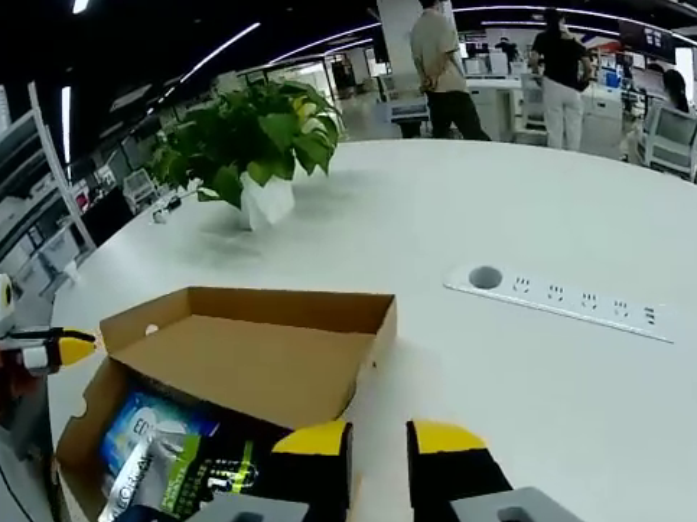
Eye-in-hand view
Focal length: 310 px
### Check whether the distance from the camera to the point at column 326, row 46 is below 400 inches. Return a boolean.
True

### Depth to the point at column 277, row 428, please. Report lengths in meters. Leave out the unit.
0.159

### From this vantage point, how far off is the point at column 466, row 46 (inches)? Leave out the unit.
154.8

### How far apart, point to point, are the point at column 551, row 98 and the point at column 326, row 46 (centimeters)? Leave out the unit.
460.0

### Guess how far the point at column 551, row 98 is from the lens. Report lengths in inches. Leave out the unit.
66.2

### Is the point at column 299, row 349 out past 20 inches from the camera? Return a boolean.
False

